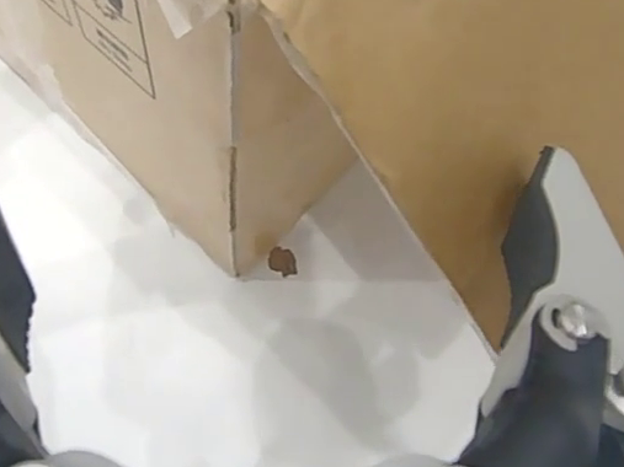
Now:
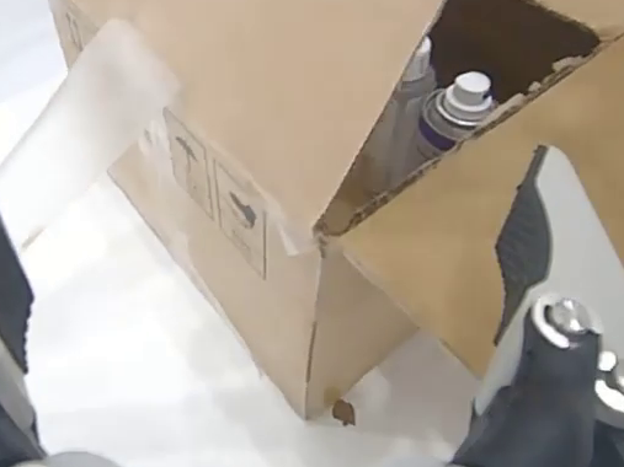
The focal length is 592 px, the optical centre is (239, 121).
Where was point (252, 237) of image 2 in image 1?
[125, 32]
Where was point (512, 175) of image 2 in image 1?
out of view
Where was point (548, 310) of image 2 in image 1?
on the gripper
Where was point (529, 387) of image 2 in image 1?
on the gripper
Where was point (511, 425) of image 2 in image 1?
on the gripper
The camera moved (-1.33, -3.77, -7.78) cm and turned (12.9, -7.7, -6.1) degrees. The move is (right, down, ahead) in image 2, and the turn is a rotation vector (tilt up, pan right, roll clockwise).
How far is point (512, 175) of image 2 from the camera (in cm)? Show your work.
In image 1: out of view, so can't triangulate
Depth by eye ≈ 20.4 cm
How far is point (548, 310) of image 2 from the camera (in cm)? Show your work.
In image 1: it moves with the camera, so can't triangulate
Depth by eye ≈ 8.4 cm
